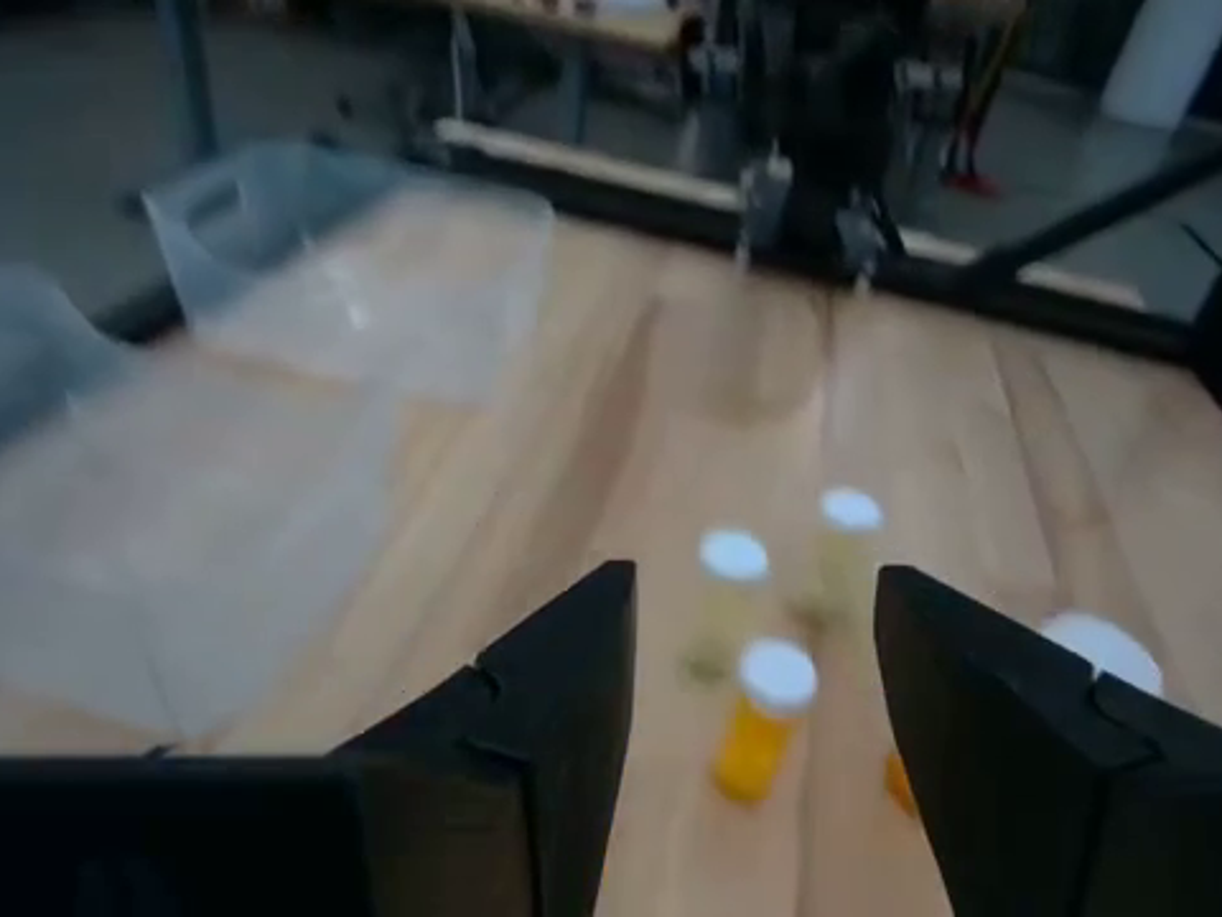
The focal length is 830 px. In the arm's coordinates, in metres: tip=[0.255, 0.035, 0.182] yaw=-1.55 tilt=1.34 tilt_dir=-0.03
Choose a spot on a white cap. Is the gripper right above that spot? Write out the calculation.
White cap: at (777, 666)
Spot straight below the gripper: below the picture
Error right in the picture ≈ 0.042 m
Error up in the picture ≈ 0.119 m
Picture right, in the arm's axes = (cos(yaw), sin(yaw)) = (cos(-1.55), sin(-1.55)) = (0.021, -1.000)
Picture up, in the arm's axes = (-sin(yaw), cos(yaw)) = (1.000, 0.021)
Move = error right * picture right + error up * picture up = 0.042 * (0.021, -1.000) + 0.119 * (1.000, 0.021) = (0.120, -0.040) m
New position = tip + move = (0.255, 0.035) + (0.120, -0.040) = (0.375, -0.005) m
Length of the move = sqrt(0.120^2 + (-0.040)^2) = 0.126 m
Lined up (within 0.02 m)? 0.126 >= 0.02, so no
